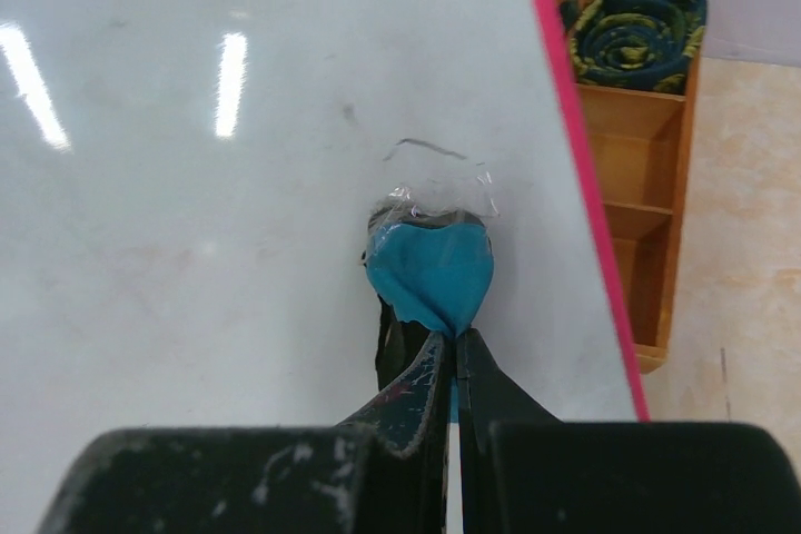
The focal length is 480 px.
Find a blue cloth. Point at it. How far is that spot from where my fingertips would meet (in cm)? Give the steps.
Where the fingertips would meet: at (459, 336), depth ≈ 14.9 cm
Blue cloth: at (431, 264), depth ≈ 12.8 cm
Forward = object depth - fingertip depth = 12.8 - 14.9 = -2.1 cm
Right of the fingertips ≈ -0.7 cm
Down from the fingertips ≈ -2.2 cm
Straight-line distance = sqrt(forward^2 + right^2 + down^2) = sqrt((-2.1)^2 + (-0.7)^2 + (-2.2)^2) = 3.1 cm
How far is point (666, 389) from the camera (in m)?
0.295
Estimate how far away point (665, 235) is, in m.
0.286
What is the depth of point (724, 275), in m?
0.315
